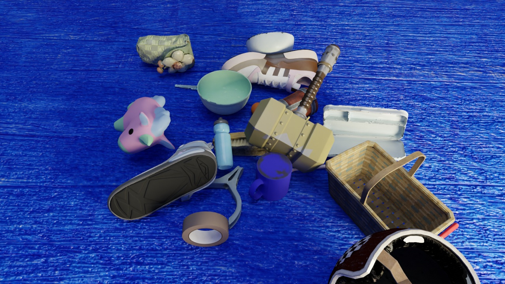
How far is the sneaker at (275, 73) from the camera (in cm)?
108.8
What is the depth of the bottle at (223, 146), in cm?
87.8
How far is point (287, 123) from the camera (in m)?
0.83
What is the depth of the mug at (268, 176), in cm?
83.0
